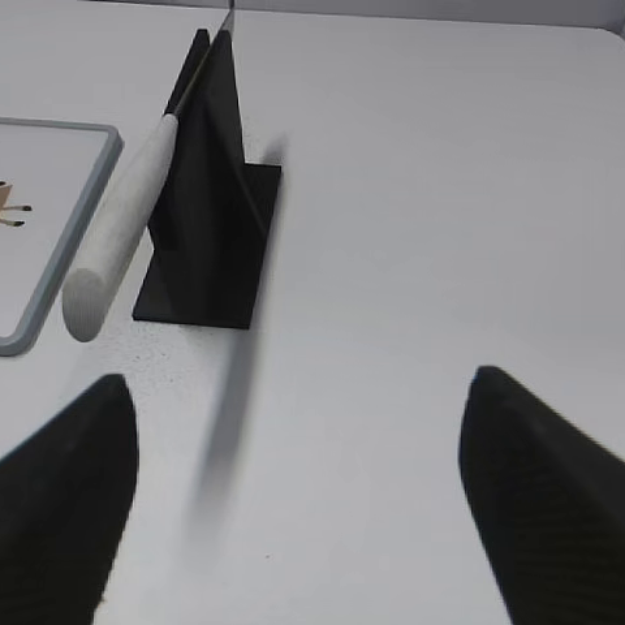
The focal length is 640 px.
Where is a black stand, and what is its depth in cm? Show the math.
Location: (215, 208)
Endpoints: (193, 325), (235, 77)
Size in the image = sqrt((235 - 193)^2 + (325 - 77)^2) = 252 px
Real size ≈ 17.7 cm
Distance = focal length * real size / size in the image = 640 * 17.7 / 252 = 45.0 cm
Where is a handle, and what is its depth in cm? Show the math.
Location: (104, 254)
Endpoints: (97, 215), (141, 234)
Size in the image = sqrt((141 - 97)^2 + (234 - 215)^2) = 48 px
Real size ≈ 2.1 cm
Distance = focal length * real size / size in the image = 640 * 2.1 / 48 = 28.0 cm
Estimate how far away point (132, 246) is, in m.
0.28
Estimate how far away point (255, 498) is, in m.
0.34
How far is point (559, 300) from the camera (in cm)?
42.3
